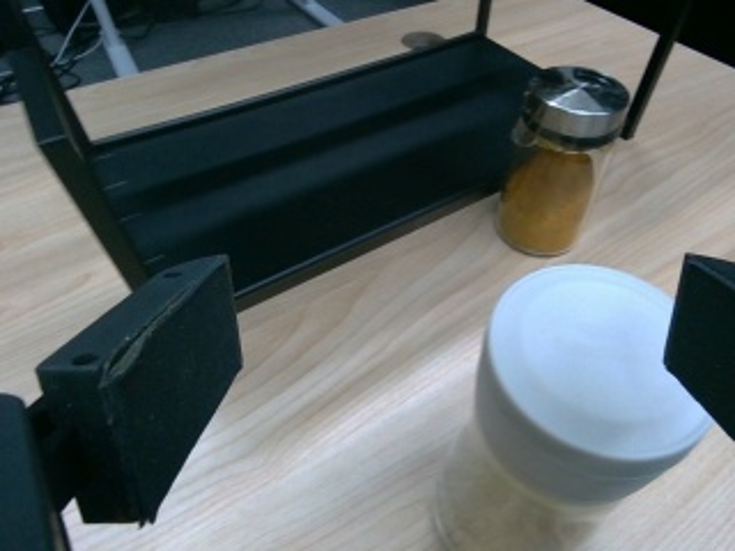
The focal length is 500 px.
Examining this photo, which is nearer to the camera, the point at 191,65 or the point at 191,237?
the point at 191,237

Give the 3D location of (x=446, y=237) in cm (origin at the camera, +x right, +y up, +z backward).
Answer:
(5.2, 2.4, -31.9)

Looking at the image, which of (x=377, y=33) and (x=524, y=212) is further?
(x=377, y=33)

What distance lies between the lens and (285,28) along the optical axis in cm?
248.2

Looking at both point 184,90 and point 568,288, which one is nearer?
point 568,288

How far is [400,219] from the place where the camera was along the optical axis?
324mm

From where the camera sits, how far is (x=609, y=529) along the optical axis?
20.5 centimetres

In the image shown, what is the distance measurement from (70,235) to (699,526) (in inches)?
14.80

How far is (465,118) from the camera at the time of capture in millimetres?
411

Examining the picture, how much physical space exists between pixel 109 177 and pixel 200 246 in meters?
0.108

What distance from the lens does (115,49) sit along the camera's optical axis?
215.8 cm

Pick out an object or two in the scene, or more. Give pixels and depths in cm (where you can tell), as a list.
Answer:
- white-lidded jar (570, 402)
- rack (306, 161): 37.3 cm

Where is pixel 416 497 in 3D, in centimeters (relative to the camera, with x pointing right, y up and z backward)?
(2.1, -9.4, -21.0)

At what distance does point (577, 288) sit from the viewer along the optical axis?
0.138 meters

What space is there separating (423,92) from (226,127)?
17.2 cm

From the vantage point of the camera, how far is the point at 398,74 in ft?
1.532

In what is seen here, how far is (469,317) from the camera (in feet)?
0.896

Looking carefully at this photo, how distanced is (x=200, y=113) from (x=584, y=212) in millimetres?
307
